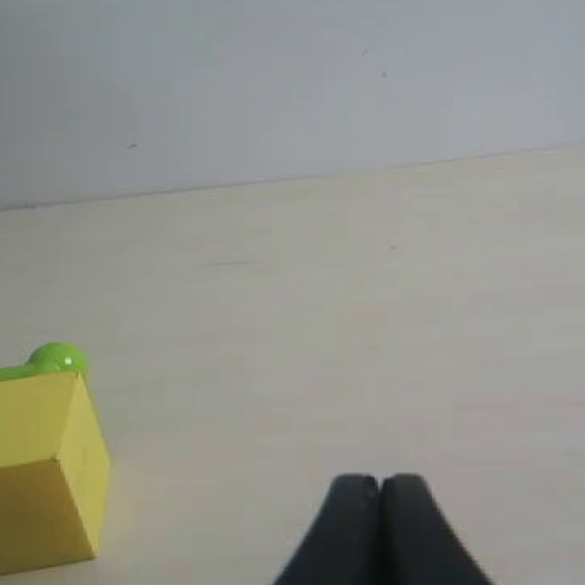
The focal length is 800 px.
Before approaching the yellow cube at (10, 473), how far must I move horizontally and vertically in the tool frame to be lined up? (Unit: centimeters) 14.3 cm left, 10.0 cm down.
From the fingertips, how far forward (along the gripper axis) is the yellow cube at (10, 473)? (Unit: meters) 0.180 m.
